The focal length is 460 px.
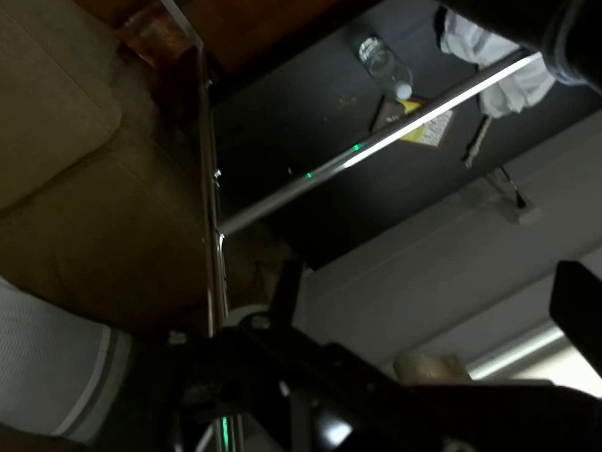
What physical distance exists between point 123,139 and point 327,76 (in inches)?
17.55

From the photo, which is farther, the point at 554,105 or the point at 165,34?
the point at 165,34

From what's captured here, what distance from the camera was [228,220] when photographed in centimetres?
62.8

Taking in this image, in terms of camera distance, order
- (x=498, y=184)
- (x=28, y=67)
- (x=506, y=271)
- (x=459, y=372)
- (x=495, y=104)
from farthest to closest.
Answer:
1. (x=498, y=184)
2. (x=506, y=271)
3. (x=459, y=372)
4. (x=495, y=104)
5. (x=28, y=67)

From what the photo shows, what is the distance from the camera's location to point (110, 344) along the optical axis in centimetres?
128.4

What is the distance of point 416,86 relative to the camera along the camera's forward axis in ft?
3.331

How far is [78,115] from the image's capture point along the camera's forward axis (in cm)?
89.3

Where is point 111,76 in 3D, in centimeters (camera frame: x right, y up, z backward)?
(-42.8, 34.1, -109.1)

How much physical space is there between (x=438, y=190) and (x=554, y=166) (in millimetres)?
593

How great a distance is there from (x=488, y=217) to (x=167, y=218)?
3.446ft

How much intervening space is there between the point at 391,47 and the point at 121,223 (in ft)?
2.291

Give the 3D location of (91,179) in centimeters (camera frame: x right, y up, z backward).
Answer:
(-42.3, 9.5, -98.0)

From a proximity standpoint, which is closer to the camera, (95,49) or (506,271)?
(95,49)

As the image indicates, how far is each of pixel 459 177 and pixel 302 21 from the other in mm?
651

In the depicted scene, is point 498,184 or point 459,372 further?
point 498,184

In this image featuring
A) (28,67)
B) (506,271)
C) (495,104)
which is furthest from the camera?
(506,271)

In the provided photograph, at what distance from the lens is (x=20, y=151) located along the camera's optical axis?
0.912 metres

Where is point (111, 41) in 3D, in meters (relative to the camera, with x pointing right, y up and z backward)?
(-0.470, 0.462, -1.201)

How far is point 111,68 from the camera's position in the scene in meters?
1.118

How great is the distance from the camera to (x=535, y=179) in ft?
5.020

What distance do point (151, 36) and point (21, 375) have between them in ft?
2.908

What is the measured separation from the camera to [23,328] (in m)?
1.096

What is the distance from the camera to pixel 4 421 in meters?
1.080
